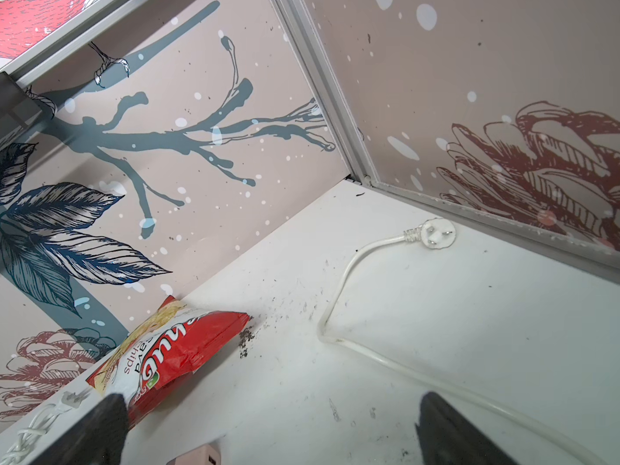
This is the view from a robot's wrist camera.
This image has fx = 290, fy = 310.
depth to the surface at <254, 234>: 607 millimeters
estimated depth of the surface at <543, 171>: 307 millimeters
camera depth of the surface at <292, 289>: 407 millimeters
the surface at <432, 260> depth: 332 millimeters
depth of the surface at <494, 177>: 362 millimeters
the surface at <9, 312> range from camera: 474 millimeters
